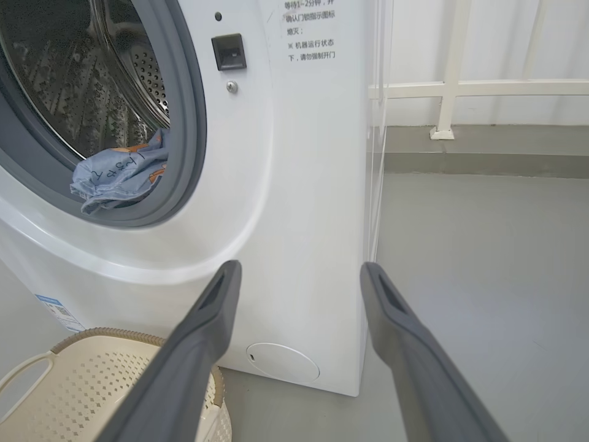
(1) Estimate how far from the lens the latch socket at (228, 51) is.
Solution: 8.0 inches
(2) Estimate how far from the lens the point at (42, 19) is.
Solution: 15.0 inches
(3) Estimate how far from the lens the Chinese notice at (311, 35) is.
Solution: 6.6 inches
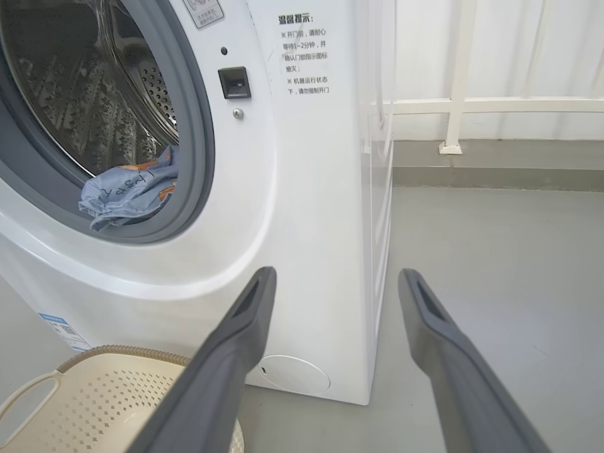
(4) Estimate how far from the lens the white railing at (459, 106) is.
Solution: 33.0 inches
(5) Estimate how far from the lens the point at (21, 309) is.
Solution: 28.8 inches
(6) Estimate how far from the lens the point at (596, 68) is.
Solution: 28.7 inches
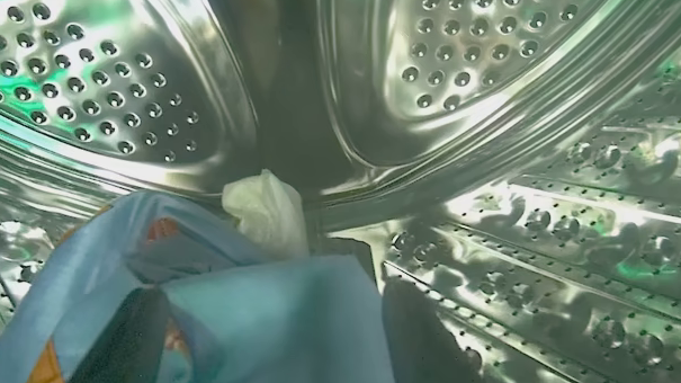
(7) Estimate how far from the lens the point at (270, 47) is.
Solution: 11.4 inches
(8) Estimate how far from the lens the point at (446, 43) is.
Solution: 11.9 inches
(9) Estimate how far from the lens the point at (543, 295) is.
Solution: 11.0 inches
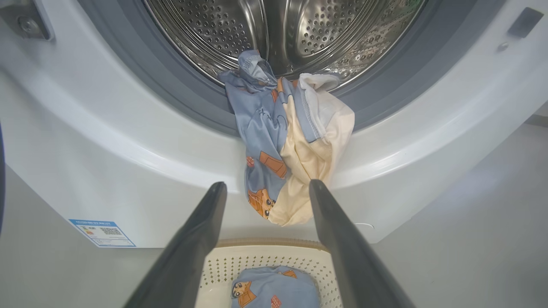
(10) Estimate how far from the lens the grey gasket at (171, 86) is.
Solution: 7.2 inches
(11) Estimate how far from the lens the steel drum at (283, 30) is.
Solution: 18.9 inches
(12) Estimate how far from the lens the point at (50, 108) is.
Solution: 6.5 inches
